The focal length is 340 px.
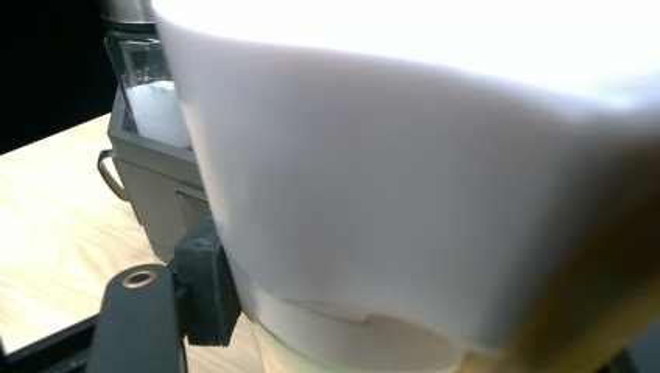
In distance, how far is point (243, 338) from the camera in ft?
0.803

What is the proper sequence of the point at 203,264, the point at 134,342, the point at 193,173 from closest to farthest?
1. the point at 134,342
2. the point at 203,264
3. the point at 193,173

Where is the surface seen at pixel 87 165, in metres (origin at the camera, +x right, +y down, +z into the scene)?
(-0.292, -0.025, 0.407)

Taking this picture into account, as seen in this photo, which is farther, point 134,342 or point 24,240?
point 24,240

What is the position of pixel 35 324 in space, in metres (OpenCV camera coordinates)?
(-0.209, 0.098, 0.239)

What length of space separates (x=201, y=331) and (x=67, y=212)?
0.351 metres

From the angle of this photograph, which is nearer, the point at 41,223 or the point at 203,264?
the point at 203,264

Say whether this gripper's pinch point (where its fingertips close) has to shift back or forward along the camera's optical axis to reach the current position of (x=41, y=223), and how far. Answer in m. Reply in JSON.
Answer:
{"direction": "forward", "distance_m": 0.209}

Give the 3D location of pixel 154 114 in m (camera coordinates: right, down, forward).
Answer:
(-0.129, -0.053, 0.250)

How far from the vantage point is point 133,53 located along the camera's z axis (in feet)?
0.735

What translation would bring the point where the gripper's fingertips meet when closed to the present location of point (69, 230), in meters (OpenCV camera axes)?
(-0.253, 0.035, 0.203)

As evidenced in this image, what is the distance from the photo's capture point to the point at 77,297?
0.259 m

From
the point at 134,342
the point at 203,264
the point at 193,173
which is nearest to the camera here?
the point at 134,342

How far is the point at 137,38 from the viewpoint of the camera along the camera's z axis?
0.713 ft

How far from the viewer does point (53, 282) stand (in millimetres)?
269

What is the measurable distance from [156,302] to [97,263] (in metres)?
0.285

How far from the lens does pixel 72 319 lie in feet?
0.802

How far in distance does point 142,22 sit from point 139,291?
21.0 centimetres

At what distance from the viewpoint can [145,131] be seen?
0.258m

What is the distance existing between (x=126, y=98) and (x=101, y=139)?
0.895 ft

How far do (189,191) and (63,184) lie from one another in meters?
0.244

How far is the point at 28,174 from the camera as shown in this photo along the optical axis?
38.2 cm

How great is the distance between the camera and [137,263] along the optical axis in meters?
0.292

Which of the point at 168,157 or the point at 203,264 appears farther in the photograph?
the point at 168,157

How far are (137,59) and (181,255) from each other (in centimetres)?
20.8

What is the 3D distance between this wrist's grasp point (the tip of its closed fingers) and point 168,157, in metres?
0.169
